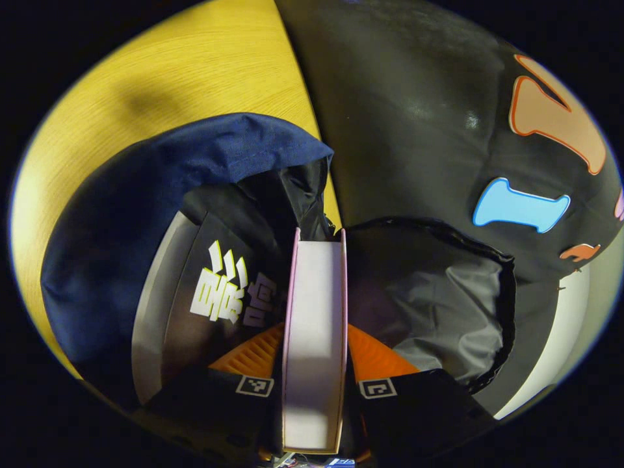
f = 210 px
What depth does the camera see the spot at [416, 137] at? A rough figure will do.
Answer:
I'd estimate 0.28 m.
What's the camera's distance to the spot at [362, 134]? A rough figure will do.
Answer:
Estimated at 0.32 m.
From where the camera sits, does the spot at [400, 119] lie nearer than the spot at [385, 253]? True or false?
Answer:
false
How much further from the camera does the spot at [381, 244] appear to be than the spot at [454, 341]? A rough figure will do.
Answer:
Approximately 0.07 m.
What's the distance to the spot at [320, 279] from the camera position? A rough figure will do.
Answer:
The depth is 0.13 m.
